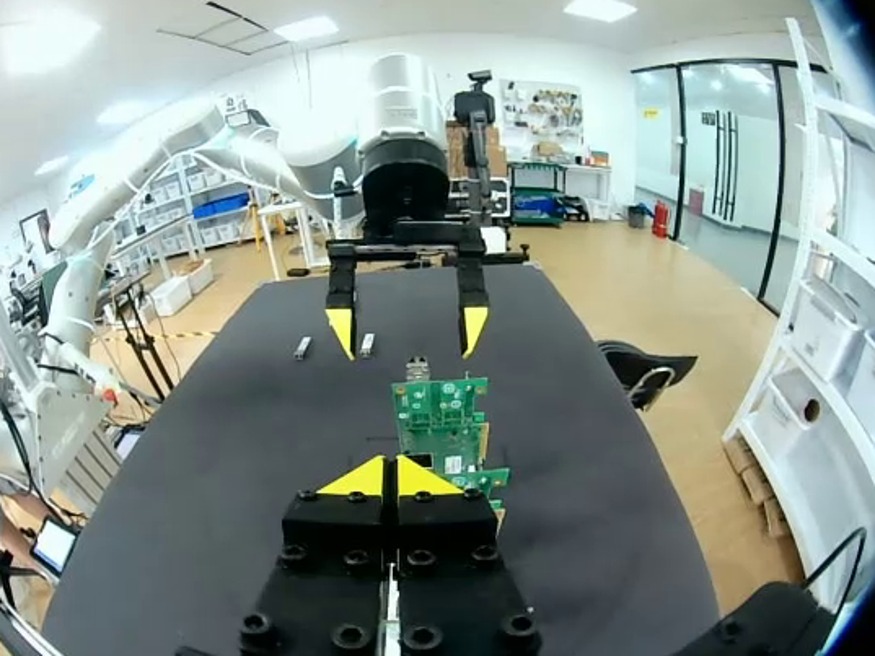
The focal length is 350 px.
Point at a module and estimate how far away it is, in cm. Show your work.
Pixel: (442, 428)
Endpoints: (400, 440), (484, 420)
Size in the image = √((484 - 400)² + (440 - 420)²) = 86 px
Actual size ≈ 6.5 cm
Depth = focal length · actual size / size in the image = 350 · 6.5 / 86 = 26.5 cm
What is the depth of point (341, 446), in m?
0.37
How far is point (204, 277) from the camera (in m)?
3.09
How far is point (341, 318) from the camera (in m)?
0.26
